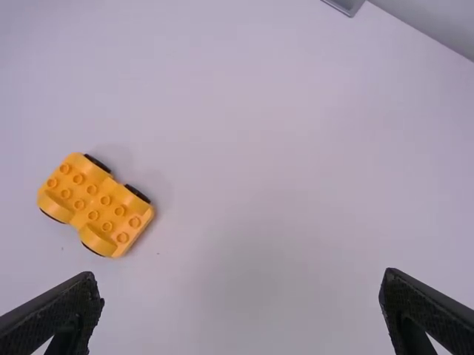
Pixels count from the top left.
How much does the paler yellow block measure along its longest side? 95 mm
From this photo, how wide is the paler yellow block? 51 mm
